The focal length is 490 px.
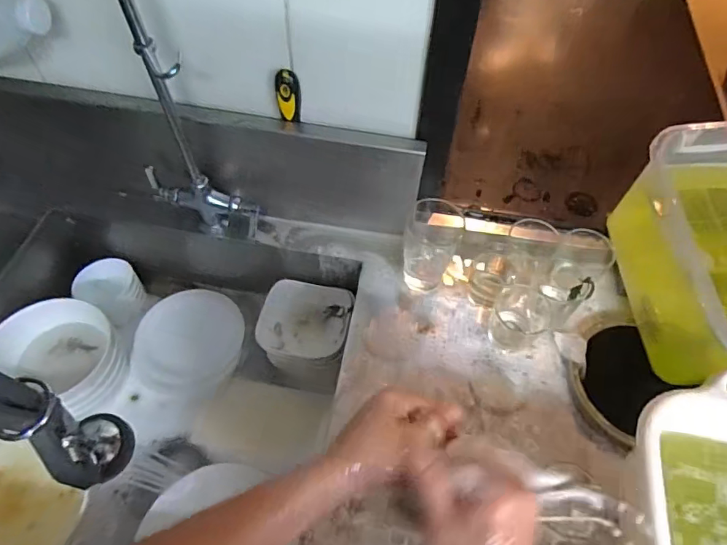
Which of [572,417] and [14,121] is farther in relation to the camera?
[14,121]

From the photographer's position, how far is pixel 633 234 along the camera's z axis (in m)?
0.723

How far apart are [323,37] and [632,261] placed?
546 millimetres

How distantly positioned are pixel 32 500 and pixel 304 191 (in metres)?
0.622

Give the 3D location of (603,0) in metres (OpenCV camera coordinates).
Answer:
(0.631, -0.714, 1.278)

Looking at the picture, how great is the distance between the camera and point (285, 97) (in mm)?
661

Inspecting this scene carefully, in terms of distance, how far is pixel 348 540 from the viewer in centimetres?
58.1

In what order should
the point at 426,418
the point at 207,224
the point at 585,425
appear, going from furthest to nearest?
the point at 207,224
the point at 585,425
the point at 426,418

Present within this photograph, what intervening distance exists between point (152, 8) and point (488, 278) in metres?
0.593

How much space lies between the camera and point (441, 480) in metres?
0.384

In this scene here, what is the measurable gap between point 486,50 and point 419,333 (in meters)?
1.047

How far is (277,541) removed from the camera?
40.2cm

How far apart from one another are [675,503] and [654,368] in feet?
0.693

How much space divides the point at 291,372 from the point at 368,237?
0.290 meters

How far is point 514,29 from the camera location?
139.2cm

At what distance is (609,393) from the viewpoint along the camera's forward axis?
0.876 m

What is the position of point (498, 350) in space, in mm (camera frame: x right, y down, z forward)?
(203, 117, 734)

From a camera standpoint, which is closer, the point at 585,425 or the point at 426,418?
the point at 426,418

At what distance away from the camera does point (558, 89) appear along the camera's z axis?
3.362ft

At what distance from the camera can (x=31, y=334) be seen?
82.2cm

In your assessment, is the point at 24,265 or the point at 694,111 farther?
the point at 694,111

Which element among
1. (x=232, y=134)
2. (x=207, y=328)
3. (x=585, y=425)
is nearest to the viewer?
(x=585, y=425)

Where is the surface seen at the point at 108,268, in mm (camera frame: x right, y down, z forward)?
(-483, -8, 923)
